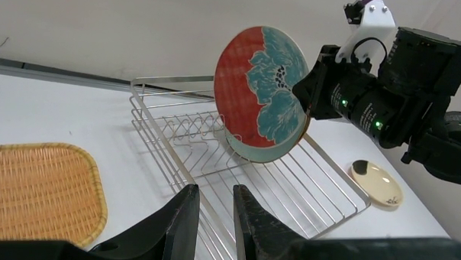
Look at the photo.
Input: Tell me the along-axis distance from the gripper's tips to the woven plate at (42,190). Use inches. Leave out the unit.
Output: 5.9
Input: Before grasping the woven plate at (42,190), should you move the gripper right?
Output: No.
